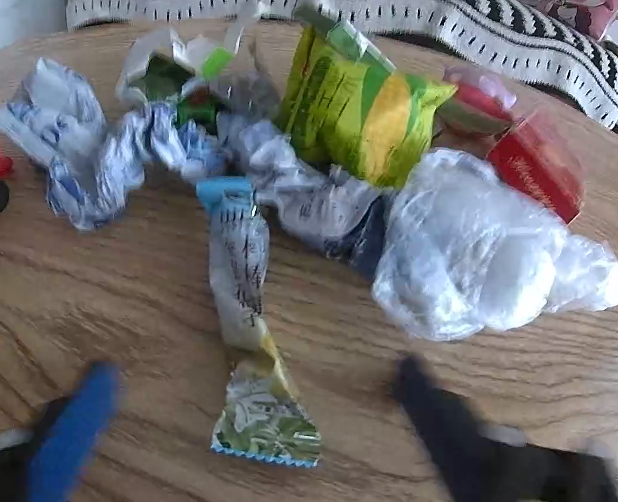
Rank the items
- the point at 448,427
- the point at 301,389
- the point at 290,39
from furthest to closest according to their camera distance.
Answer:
1. the point at 290,39
2. the point at 301,389
3. the point at 448,427

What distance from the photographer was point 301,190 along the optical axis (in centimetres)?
12.9

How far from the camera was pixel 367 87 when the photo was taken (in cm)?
13.8

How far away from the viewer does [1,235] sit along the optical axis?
0.450ft

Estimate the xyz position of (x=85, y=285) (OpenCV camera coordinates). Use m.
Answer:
(-0.090, 0.014, 0.127)

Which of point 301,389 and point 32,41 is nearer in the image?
point 301,389

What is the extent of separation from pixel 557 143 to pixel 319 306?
0.178m

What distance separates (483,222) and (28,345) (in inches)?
6.89

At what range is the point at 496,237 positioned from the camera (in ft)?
0.385

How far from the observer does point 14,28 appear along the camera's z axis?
868mm

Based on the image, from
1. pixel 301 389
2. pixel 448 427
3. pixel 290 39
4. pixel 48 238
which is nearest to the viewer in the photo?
pixel 448 427

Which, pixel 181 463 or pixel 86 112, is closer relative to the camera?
pixel 181 463

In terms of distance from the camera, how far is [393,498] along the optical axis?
9.3cm

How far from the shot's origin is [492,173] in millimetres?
163

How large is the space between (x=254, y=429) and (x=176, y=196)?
11.3cm

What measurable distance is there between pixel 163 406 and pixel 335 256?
8.3 cm

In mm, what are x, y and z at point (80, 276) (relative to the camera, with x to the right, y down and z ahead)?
(-94, 10, 129)

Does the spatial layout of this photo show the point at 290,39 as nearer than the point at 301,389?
No

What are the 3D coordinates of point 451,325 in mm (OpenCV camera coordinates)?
(50, 25, 119)

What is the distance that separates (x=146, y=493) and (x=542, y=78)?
3.422 ft

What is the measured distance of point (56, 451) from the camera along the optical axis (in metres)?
0.057

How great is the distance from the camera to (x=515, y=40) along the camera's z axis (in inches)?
26.18
